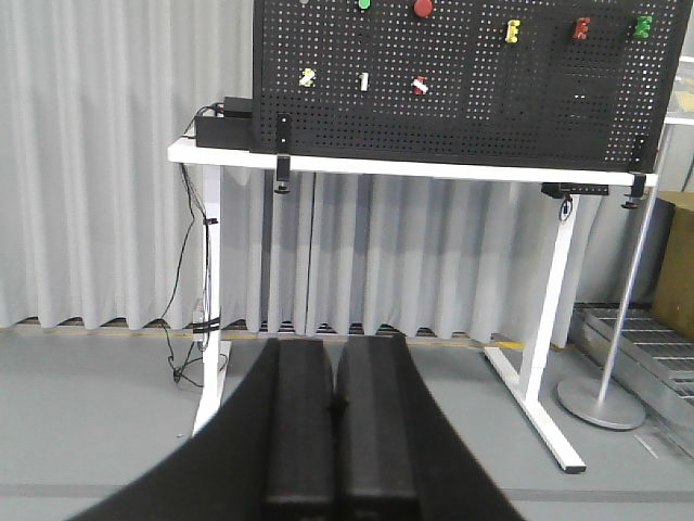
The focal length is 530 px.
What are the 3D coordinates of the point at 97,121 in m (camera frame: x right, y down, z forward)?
(-0.802, -0.392, 1.810)

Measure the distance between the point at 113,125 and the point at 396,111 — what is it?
1074 millimetres

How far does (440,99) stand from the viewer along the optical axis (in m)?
1.214

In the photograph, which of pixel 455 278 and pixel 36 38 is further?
pixel 455 278

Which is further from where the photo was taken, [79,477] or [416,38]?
[79,477]

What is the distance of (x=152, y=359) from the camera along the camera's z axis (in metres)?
1.849

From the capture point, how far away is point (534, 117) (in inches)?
49.05

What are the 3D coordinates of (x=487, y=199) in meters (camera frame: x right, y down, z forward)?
(0.572, -0.143, 2.007)

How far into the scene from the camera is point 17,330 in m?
1.990

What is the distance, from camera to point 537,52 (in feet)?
3.944

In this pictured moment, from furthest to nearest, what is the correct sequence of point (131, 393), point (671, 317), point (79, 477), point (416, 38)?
point (671, 317), point (131, 393), point (79, 477), point (416, 38)

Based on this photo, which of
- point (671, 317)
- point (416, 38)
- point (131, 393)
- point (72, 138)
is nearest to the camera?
point (416, 38)

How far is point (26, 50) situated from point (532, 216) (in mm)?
1830

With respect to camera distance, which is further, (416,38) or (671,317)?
(671,317)

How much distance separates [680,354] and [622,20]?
1183 millimetres

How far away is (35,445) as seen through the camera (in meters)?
1.416

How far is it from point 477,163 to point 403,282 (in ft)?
2.895

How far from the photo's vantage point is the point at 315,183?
74.81 inches

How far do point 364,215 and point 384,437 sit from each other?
6.264 feet

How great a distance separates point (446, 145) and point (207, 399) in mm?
1032

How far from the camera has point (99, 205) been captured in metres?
1.896

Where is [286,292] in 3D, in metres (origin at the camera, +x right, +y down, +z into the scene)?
(-0.185, 0.212, 2.045)

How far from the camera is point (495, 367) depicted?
6.517ft
